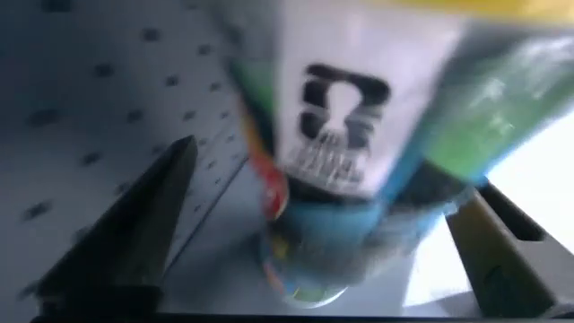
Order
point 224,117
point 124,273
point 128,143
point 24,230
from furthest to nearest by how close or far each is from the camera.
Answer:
point 224,117 > point 128,143 > point 24,230 > point 124,273

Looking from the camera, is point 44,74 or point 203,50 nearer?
point 44,74

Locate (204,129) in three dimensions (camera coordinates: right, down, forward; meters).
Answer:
(-0.049, -0.022, 0.174)

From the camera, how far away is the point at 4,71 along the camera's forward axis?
79 mm

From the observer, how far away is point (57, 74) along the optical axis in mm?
90

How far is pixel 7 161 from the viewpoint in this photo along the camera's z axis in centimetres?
8.8

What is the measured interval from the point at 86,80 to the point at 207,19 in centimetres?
6.5

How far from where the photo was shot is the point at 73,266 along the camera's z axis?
0.068 meters

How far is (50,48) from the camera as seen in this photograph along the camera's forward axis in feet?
0.282

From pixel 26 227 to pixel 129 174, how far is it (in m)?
0.042

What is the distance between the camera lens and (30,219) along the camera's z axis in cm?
10.1

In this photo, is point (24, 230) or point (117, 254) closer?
point (117, 254)

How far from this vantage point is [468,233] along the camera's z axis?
0.313 ft

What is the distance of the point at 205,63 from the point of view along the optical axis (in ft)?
0.496

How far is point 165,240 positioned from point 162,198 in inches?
0.55

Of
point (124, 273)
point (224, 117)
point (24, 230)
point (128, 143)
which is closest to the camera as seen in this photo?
point (124, 273)

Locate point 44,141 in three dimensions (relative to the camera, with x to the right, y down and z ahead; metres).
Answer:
(-0.079, -0.008, 0.095)

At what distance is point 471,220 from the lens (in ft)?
0.309

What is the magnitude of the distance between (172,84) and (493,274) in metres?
0.142

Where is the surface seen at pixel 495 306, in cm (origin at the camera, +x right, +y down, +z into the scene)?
(6.0, 4.0, 8.3)

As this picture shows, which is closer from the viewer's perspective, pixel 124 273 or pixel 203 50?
pixel 124 273

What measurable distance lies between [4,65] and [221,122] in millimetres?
115

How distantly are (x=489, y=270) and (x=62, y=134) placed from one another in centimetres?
14.4
